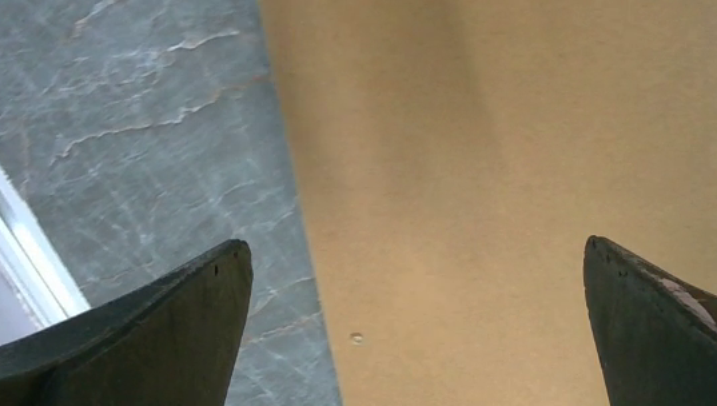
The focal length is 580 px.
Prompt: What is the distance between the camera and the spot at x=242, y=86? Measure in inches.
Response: 7.9 in

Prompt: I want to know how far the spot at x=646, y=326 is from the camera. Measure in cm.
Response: 10.2 cm

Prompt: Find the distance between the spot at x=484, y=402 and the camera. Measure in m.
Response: 0.242 m

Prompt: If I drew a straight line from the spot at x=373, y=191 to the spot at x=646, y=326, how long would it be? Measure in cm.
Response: 11.9 cm

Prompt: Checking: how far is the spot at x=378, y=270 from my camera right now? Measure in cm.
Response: 22.2 cm

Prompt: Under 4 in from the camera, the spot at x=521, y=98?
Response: No

